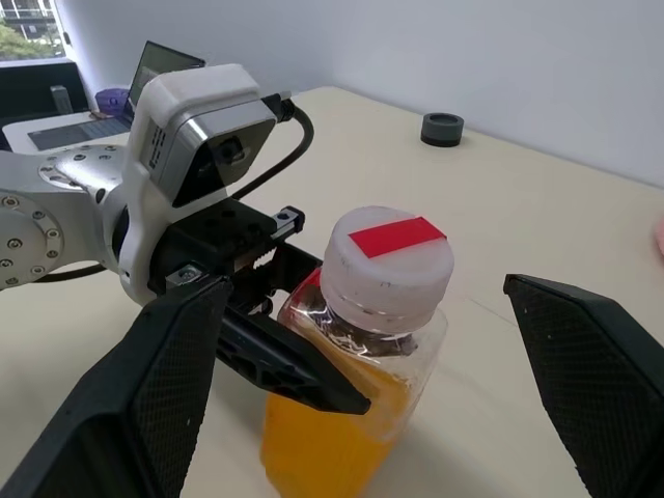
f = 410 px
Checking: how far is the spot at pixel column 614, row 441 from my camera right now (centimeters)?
around 6.5 cm
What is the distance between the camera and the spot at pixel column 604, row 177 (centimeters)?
around 55.0 cm
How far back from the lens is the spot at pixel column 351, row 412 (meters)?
around 0.131 m
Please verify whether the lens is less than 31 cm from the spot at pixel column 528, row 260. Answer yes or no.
no
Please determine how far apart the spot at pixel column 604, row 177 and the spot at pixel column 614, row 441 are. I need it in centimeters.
around 60.2 cm
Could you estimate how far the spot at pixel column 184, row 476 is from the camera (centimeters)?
around 7.2 cm
